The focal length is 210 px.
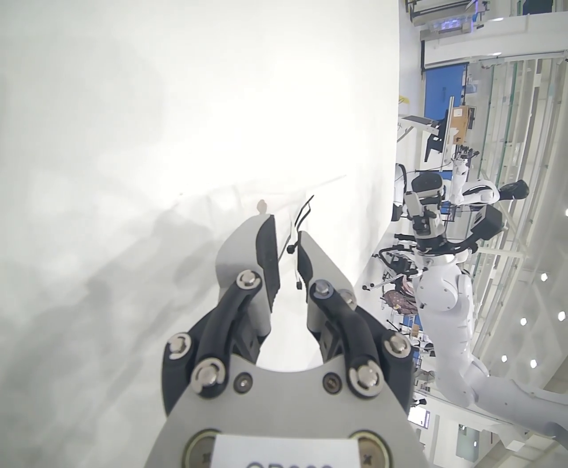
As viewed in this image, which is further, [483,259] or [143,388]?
[483,259]

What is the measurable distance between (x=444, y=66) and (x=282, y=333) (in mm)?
5986

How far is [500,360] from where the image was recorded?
448.8cm

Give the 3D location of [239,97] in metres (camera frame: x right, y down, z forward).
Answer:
(-0.033, -0.091, 0.138)

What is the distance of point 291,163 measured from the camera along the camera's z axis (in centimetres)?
19.6

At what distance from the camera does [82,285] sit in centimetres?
8.3

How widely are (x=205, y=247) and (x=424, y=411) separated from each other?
265.48 inches

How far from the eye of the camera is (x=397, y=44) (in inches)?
18.50

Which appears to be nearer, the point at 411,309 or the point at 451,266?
the point at 451,266

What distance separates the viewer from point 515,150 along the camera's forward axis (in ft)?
13.027

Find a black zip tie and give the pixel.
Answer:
[289, 251]

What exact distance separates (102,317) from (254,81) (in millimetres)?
165

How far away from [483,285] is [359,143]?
6.504 meters

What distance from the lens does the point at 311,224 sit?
0.243 meters

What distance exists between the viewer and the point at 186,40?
10.3cm

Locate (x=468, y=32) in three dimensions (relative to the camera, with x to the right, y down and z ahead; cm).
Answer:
(325.1, -367.1, 334.3)

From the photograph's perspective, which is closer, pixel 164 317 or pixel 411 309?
pixel 164 317

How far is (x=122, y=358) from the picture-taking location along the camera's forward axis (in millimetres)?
98
